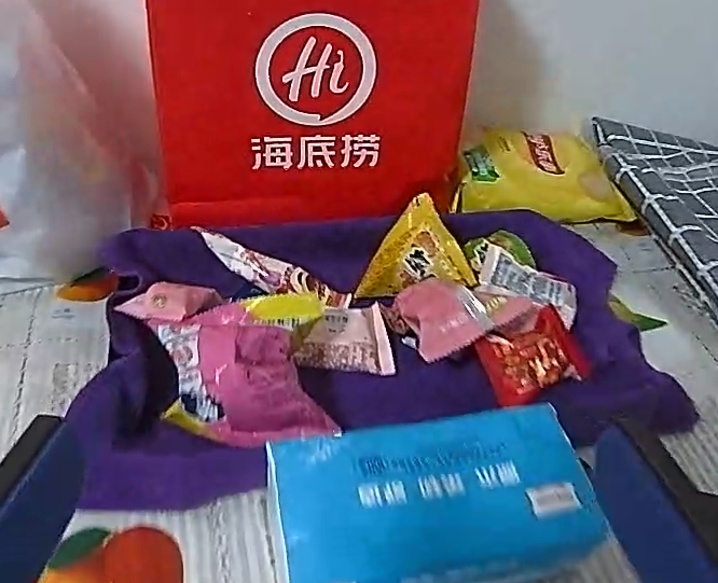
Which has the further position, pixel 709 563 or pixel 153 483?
pixel 153 483

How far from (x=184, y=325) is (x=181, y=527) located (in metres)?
0.116

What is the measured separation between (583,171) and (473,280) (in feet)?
0.707

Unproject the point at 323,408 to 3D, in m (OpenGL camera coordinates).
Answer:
(-0.021, -0.073, -0.405)

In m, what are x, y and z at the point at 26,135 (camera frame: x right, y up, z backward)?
(-0.215, 0.098, -0.382)

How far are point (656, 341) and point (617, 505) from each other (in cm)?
40.4

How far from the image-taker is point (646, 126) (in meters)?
0.680

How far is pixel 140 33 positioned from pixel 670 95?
552mm

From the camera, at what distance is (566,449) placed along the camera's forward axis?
0.323m

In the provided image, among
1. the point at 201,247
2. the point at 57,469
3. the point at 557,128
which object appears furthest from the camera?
the point at 557,128

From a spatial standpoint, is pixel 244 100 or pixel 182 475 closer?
pixel 182 475

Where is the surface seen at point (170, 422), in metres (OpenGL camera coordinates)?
(-0.109, -0.078, -0.371)

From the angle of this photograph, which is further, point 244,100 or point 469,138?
point 469,138

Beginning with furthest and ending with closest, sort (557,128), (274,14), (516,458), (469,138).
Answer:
(557,128) → (469,138) → (274,14) → (516,458)

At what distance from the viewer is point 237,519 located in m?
0.344

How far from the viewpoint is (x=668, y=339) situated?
1.529 feet

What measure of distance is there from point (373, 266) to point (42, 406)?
0.247 m

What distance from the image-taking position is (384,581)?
0.270m

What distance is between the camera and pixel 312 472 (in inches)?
11.95

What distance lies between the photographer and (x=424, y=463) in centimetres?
31.0

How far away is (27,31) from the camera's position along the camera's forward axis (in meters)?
0.369

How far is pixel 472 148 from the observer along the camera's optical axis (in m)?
0.577

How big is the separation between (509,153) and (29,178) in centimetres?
40.1
